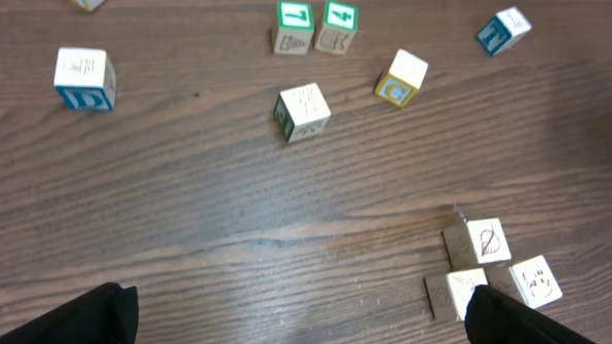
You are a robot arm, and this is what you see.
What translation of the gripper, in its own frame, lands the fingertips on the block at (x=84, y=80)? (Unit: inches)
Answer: 5.3 inches to the left / 1.5 inches up / 6.2 inches forward
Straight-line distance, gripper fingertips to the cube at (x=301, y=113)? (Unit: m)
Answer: 0.173 metres
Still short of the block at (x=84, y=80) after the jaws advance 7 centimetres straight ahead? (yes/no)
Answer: Yes
